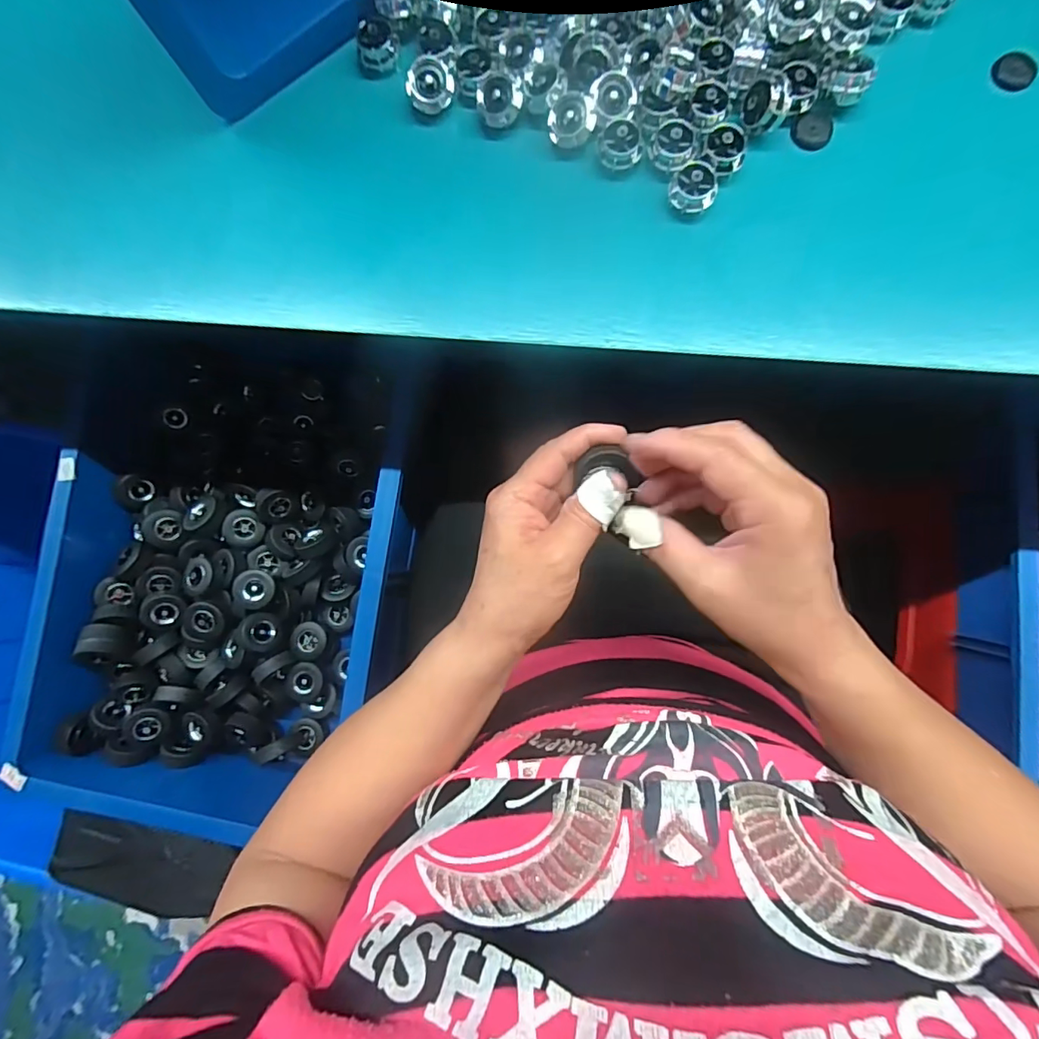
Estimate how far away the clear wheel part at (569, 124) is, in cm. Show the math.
Edges: (570, 90), (570, 150)
True size ≈ 3.3 cm
Size in the image = 150 − 90 = 60 px
Focal length ≈ 510 px
Depth = focal length × true size / size in the image = 510 × 3.3 / 60 = 28.1 cm
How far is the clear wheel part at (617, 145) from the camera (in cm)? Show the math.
Edges: (619, 118), (619, 172)
True size ≈ 3.0 cm
Size in the image = 172 − 118 = 54 px
Depth = focal length × true size / size in the image = 510 × 3.0 / 54 = 28.3 cm
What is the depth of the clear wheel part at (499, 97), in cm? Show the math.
Edges: (499, 71), (499, 131)
True size ≈ 3.4 cm
Size in the image = 131 − 71 = 60 px
Depth = focal length × true size / size in the image = 510 × 3.4 / 60 = 28.9 cm
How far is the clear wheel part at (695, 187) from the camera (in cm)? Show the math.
Edges: (692, 159), (691, 216)
True size ≈ 3.1 cm
Size in the image = √((692 − 691)² + (216 − 159)²) = 57 px
Depth = focal length × true size / size in the image = 510 × 3.1 / 57 = 27.7 cm
